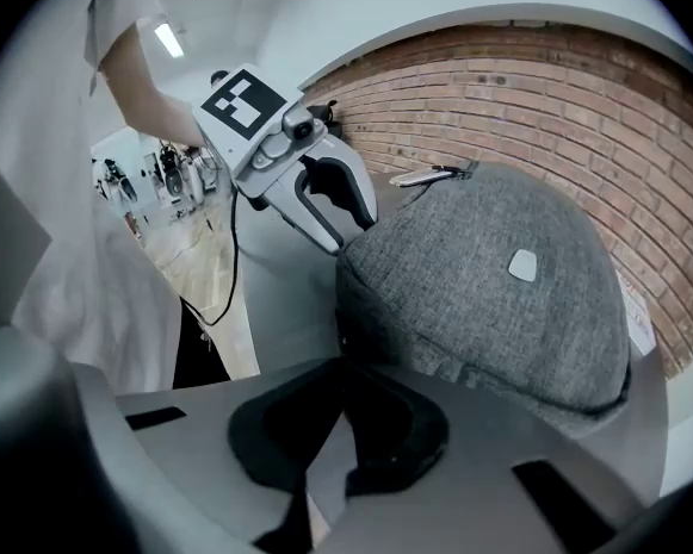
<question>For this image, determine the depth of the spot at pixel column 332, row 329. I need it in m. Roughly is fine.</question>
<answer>0.18 meters</answer>
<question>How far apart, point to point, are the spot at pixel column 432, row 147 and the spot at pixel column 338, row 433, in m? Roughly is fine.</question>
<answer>0.96 meters</answer>
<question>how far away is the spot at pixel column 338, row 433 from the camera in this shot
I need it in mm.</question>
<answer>120 millimeters</answer>
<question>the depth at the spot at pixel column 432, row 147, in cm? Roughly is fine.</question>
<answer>65 centimeters</answer>
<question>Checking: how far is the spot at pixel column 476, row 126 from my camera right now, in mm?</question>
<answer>452 millimeters</answer>
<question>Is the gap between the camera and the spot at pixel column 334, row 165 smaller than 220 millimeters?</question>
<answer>Yes</answer>
